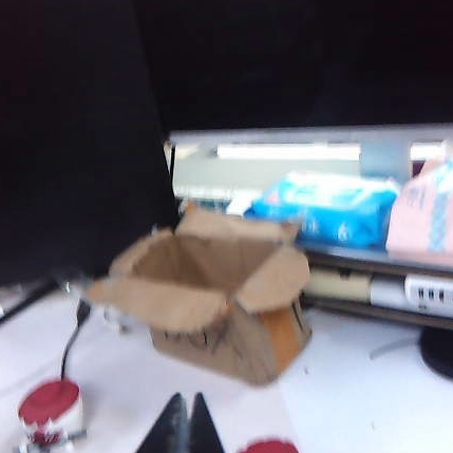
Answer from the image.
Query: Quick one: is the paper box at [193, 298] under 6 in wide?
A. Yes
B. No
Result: B
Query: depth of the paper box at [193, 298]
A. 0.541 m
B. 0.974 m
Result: A
